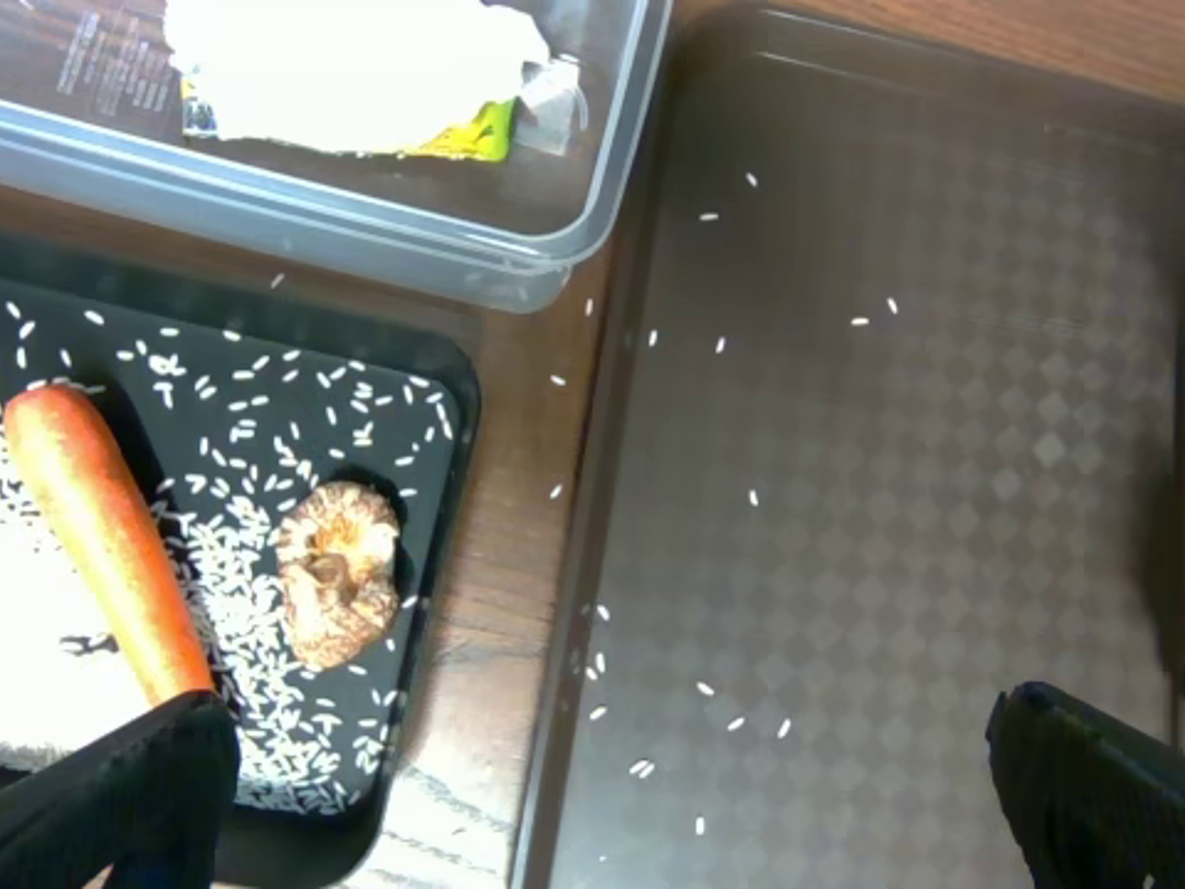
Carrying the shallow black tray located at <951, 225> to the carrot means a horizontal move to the left in the frame.
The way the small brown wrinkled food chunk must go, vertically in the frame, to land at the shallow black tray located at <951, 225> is up.
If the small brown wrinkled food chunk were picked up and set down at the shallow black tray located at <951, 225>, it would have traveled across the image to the right.
